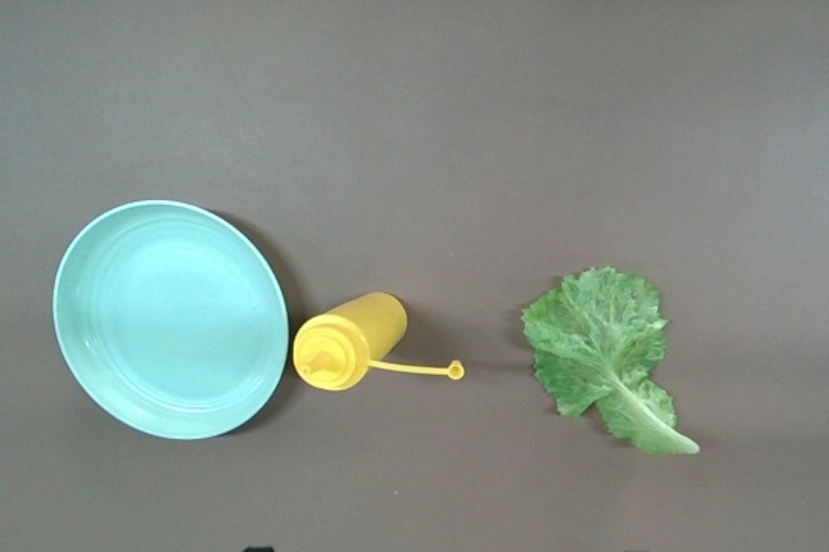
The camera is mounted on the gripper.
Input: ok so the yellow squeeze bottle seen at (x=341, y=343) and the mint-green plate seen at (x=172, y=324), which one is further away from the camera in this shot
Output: mint-green plate
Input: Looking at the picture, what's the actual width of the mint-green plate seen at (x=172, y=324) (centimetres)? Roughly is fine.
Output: 20
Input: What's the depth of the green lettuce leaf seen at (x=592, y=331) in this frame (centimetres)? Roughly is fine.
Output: 47
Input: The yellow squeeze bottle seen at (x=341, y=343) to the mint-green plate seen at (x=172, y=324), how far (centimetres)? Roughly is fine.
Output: 24
